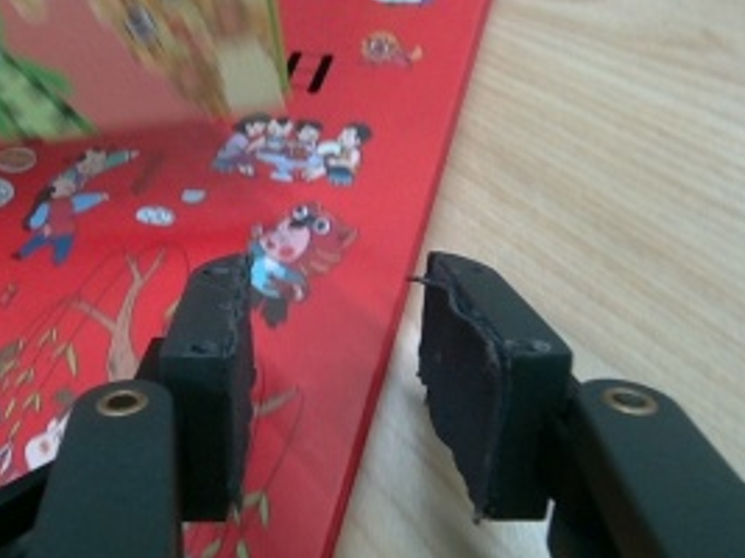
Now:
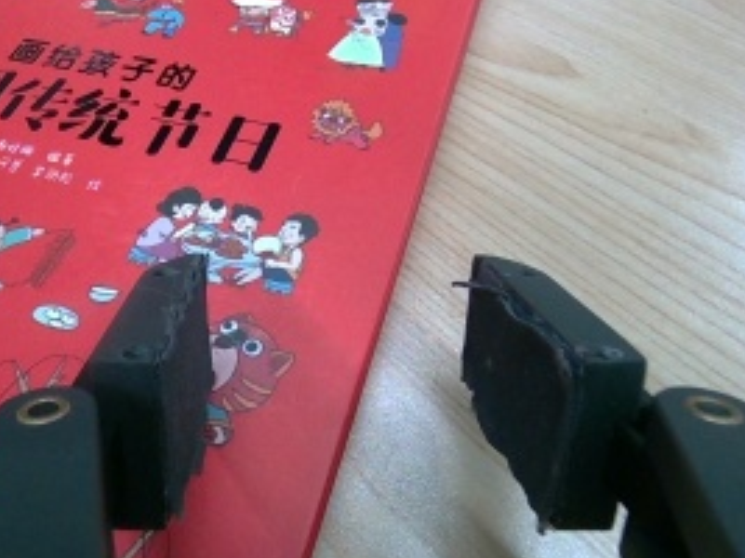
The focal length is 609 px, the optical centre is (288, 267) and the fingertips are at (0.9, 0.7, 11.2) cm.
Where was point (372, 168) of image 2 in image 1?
[415, 84]
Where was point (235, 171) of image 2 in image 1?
[297, 95]
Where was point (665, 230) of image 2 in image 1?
[683, 119]
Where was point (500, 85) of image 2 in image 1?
[528, 12]
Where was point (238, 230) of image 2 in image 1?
[303, 139]
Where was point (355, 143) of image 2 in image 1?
[400, 65]
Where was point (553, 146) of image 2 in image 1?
[578, 60]
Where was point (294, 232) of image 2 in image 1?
[351, 137]
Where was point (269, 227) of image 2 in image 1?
[329, 134]
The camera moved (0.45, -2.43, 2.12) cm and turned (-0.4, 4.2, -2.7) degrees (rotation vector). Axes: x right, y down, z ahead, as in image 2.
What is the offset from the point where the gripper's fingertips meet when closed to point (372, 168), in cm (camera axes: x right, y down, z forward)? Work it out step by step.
Match in image 1: (415, 84)
Lens distortion: small
Without the rotation = (415, 84) rotated by (0.4, -4.2, 2.7) degrees = (378, 87)
Parallax in y = 87 - 168 = -81 px
Pixels from centre = 87 - 267 = -180 px
Depth = (focal length * move down - pixels from centre * move ahead) / parallax = (609 * (-2.43) - (-180) * 2.12) / (-81) = (-1479.87 - (-381.6)) / (-81) = -1098.27 / (-81) = 13.6 cm
Right of the camera = (x - centre x) * depth / focal length = (372 - 288) * 13.6 / 609 = 1.9 cm
Down from the camera = (y - centre y) * depth / focal length = (168 - 267) * 13.6 / 609 = -2.2 cm
Offset = (right, down, depth) - fingertips = (1.9, -2.2, 13.6) - (0.9, 0.7, 11.2) = (1.0, -2.9, 2.4) cm
Between the fingers? no
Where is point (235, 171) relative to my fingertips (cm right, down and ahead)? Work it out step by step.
Match in image 1: (297, 95)
Lens distortion: small
Without the rotation = (297, 95) rotated by (0.4, -4.2, 2.7) degrees = (261, 90)
Parallax in y = 90 - 171 = -81 px
Pixels from centre = 90 - 267 = -177 px
Depth = (focal length * move down - pixels from centre * move ahead) / parallax = (609 * (-2.43) - (-177) * 2.12) / (-81) = (-1479.87 - (-375.24)) / (-81) = -1104.63 / (-81) = 13.6 cm
Right of the camera = (x - centre x) * depth / focal length = (235 - 288) * 13.6 / 609 = -1.2 cm
Down from the camera = (y - centre y) * depth / focal length = (171 - 267) * 13.6 / 609 = -2.1 cm
Offset = (right, down, depth) - fingertips = (-1.2, -2.1, 13.6) - (0.9, 0.7, 11.2) = (-2.1, -2.8, 2.4) cm
Between the fingers? no
